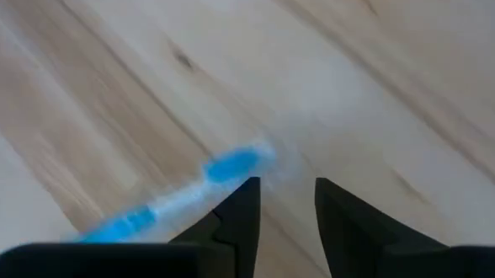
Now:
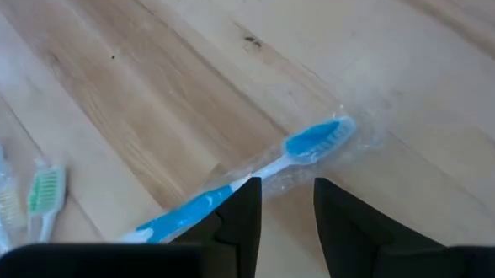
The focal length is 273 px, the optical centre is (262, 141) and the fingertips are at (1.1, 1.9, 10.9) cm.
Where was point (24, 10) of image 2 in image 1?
out of view
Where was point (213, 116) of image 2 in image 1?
[137, 132]
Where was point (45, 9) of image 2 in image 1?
out of view
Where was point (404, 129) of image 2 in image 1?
[319, 158]
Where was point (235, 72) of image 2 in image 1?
[164, 89]
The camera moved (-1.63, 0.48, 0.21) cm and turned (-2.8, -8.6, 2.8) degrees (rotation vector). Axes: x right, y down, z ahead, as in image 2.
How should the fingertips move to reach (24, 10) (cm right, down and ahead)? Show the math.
Same point in image 1: out of view, so can't triangulate
Estimated depth ≈ 20.4 cm
Right of the camera ≈ -18.0 cm
Down from the camera ≈ -9.9 cm
From the fingertips = (right, down, depth) − fingertips = (-18.0, -9.9, 20.4) − (1.1, 1.9, 10.9) = (-19.1, -11.8, 9.5) cm
Between the fingers? no
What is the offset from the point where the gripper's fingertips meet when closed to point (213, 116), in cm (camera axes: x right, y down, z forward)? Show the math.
Same point in image 1: (137, 132)
Lens distortion: small
Without the rotation = (137, 132) rotated by (2.8, 8.6, -2.8) degrees = (183, 124)
Parallax in x = 183 − 213 = -30 px
Pixels from centre = 183 − 262 = -79 px
Depth = (focal length × move right − pixels from centre × move ahead) / parallax = (273 × (-1.63) − (-79) × 0.21) / (-30) = (-444.99 − (-16.59)) / (-30) = -428.4 / (-30) = 14.3 cm
Right of the camera = (x − centre x) × depth / focal length = (213 − 262) × 14.3 / 273 = -2.6 cm
Down from the camera = (y − centre y) × depth / focal length = (116 − 141) × 14.3 / 273 = -1.3 cm
From the fingertips = (right, down, depth) − fingertips = (-2.6, -1.3, 14.3) − (1.1, 1.9, 10.9) = (-3.7, -3.2, 3.4) cm
Between the fingers? no
